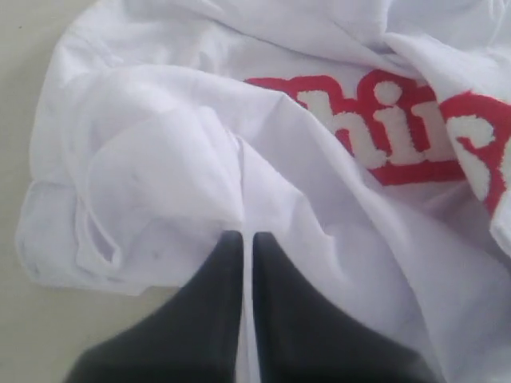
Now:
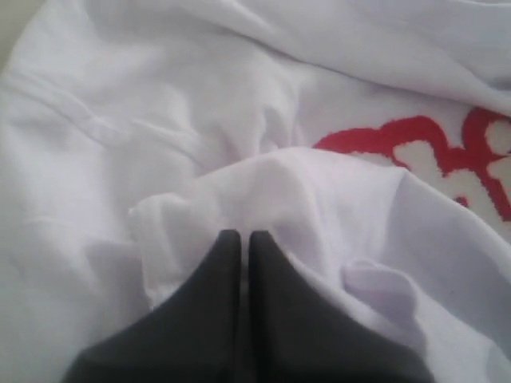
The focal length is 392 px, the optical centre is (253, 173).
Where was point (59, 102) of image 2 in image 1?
[91, 46]
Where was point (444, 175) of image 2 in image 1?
[333, 114]
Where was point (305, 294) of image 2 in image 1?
on the gripper
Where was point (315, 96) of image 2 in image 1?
[249, 56]
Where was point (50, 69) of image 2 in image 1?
[91, 30]
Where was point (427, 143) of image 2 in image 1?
[325, 92]
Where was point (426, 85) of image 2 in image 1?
[329, 51]
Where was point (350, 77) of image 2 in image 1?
[279, 46]
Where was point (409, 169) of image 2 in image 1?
[308, 106]
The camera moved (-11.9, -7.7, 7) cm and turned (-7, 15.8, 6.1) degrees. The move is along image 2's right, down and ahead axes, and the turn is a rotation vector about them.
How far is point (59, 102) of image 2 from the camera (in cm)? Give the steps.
In image 1: (91, 46)
Lens distortion: small
With the camera's turn undone = (91, 46) rotated by (7, -15.8, -6.1) degrees = (-90, -10)
Parallax in x = -90 - 59 = -149 px
Pixels from centre = -90 - 253 = -343 px
Depth = (focal length * move right - pixels from centre * move ahead) / parallax = (392 * (-11.9) - (-343) * 7) / (-149) = (-4664.8 - (-2401)) / (-149) = -2263.8 / (-149) = 15.2 cm
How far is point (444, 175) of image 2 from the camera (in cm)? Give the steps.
In image 1: (333, 114)
Lens distortion: small
With the camera's turn undone = (333, 114) rotated by (7, -15.8, -6.1) degrees = (215, 62)
Parallax in x = 215 - 444 = -229 px
Pixels from centre = 215 - 253 = -38 px
Depth = (focal length * move right - pixels from centre * move ahead) / parallax = (392 * (-11.9) - (-38) * 7) / (-229) = (-4664.8 - (-266)) / (-229) = -4398.8 / (-229) = 19.2 cm
